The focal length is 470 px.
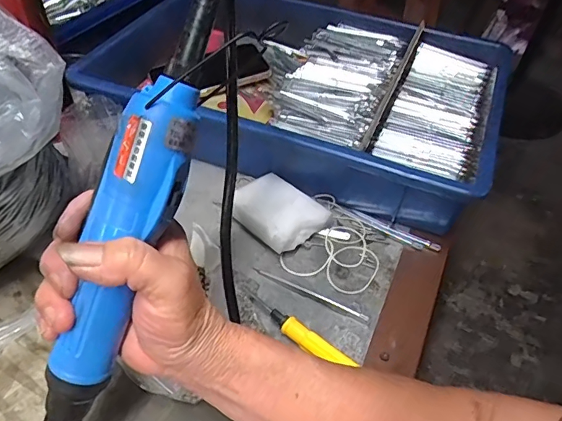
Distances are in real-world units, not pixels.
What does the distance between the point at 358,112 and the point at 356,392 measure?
1.088 ft

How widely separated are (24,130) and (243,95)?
0.33 m

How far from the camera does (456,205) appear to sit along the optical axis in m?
0.39

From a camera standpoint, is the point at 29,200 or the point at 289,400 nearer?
the point at 289,400

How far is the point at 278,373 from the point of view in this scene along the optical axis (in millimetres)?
262

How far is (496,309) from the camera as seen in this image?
43.50 inches

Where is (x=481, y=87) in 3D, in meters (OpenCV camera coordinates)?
(0.225, -0.138, 0.524)

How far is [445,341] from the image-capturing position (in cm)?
103.9

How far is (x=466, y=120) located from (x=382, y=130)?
0.285 feet

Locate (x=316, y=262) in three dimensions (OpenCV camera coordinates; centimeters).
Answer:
(3.2, 4.7, 41.8)

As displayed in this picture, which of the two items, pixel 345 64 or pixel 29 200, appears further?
pixel 345 64

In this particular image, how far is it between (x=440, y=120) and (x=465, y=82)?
89 mm

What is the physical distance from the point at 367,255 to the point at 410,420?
179 millimetres

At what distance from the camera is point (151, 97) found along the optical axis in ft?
0.70

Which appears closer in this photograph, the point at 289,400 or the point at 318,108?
the point at 289,400

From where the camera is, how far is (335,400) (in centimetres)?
26.4

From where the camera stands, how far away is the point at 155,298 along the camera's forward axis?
0.741ft

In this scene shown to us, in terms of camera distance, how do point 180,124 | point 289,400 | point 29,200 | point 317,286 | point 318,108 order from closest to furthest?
1. point 180,124
2. point 289,400
3. point 29,200
4. point 317,286
5. point 318,108

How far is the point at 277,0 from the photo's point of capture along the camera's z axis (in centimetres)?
59.5

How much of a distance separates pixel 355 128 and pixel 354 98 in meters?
0.03

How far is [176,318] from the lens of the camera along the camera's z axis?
0.23 meters

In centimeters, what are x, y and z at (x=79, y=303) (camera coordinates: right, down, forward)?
(-10.2, 4.7, 23.6)

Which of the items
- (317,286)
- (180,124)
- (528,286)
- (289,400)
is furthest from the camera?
(528,286)
